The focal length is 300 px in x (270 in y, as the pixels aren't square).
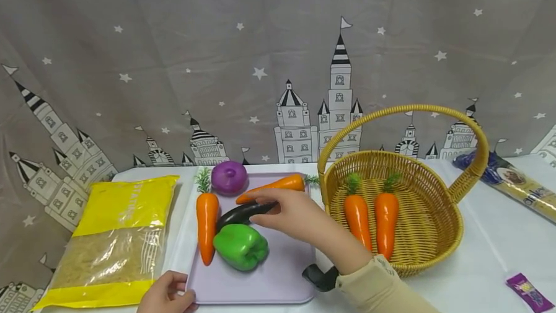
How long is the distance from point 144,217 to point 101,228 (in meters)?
0.084

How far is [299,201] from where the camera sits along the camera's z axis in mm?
395

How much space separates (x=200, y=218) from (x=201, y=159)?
20.1 cm

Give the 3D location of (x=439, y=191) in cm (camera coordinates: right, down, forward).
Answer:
(30.0, 7.2, 55.0)

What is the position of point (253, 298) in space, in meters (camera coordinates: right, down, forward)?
(-0.039, 0.256, 0.482)

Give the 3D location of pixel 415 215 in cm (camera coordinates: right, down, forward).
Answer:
(26.8, 12.8, 57.6)

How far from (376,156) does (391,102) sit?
0.415 ft

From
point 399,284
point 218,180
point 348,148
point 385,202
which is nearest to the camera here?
point 399,284

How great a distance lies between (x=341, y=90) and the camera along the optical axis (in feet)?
1.918

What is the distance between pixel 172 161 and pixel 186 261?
0.956ft

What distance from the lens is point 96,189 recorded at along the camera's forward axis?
63.7 cm

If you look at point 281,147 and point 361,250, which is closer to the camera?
point 361,250

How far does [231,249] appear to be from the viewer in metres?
0.486

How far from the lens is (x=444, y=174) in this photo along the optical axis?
664mm

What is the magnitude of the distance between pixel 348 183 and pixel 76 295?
0.526 metres

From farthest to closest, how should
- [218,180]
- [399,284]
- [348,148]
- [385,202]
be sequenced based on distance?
[348,148] > [218,180] > [385,202] > [399,284]

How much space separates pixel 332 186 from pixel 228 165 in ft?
0.723

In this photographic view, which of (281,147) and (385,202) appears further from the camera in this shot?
(281,147)

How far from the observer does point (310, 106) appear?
24.04 inches

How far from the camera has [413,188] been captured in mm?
619

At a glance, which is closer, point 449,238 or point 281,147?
point 449,238

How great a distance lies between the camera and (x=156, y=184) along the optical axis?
0.633 m

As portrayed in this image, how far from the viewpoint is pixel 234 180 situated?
0.622 m
